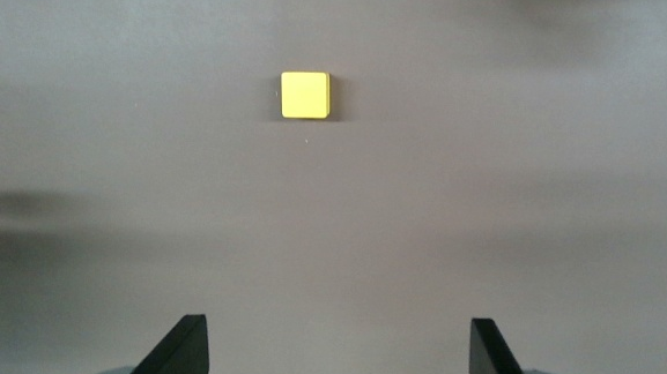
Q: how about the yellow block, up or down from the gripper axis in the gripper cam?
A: up
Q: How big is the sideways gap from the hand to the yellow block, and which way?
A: 6.2 cm to the left
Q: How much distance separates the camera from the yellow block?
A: 49.6 cm
